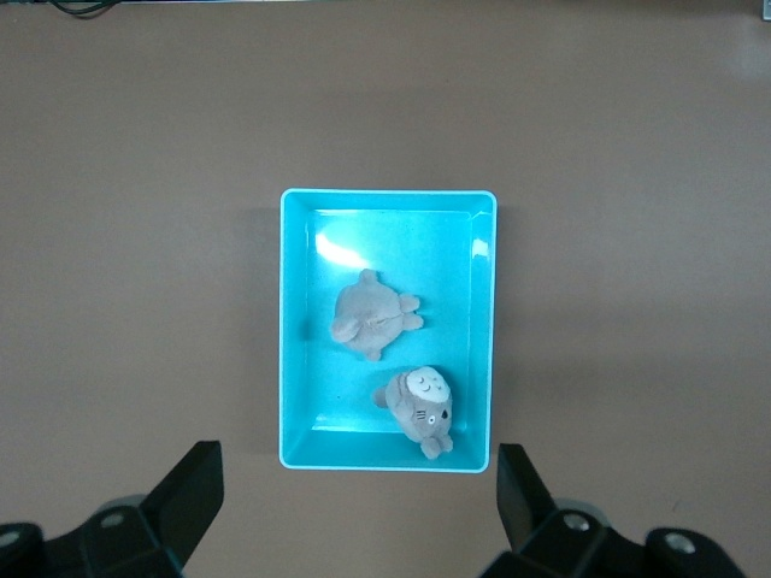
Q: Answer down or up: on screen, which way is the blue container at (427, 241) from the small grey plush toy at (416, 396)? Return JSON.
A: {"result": "up"}
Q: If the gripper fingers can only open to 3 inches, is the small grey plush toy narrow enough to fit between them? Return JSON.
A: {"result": false}
